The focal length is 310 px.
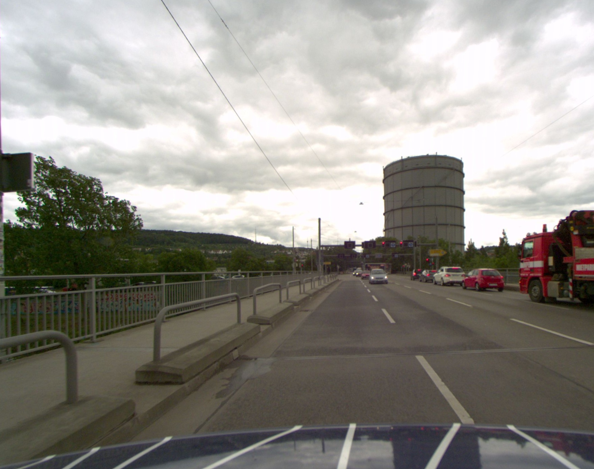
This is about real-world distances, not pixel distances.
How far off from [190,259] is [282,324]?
157 feet

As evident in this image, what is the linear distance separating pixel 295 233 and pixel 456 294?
55518 millimetres

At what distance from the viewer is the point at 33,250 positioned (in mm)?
59334

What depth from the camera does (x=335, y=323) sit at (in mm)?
9122

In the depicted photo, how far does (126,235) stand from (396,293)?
54.0 m

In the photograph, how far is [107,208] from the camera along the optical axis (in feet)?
202

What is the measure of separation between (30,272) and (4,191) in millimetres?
64911

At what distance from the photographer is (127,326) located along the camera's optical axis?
7602 mm

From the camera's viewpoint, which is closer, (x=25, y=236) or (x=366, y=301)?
(x=366, y=301)

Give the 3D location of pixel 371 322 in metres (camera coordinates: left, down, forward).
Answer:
(-2.21, 2.56, 8.54)

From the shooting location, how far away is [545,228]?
37.3 feet

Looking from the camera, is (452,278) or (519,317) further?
(452,278)

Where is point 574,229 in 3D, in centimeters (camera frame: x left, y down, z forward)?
(-1008, -27, 960)

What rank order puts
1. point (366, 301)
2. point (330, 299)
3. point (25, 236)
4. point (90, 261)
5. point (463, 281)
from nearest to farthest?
1. point (366, 301)
2. point (330, 299)
3. point (463, 281)
4. point (90, 261)
5. point (25, 236)

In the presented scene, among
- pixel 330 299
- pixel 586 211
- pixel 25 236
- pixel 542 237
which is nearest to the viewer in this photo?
pixel 586 211

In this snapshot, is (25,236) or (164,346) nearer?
(164,346)

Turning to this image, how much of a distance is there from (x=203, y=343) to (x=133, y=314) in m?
2.09

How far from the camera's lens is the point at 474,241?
51484 millimetres

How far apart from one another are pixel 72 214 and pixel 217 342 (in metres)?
59.7

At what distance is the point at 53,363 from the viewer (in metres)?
2.99

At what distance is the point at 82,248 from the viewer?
171ft

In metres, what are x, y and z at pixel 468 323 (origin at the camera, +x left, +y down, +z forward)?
(-4.67, 2.38, 7.47)

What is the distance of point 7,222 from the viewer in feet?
196
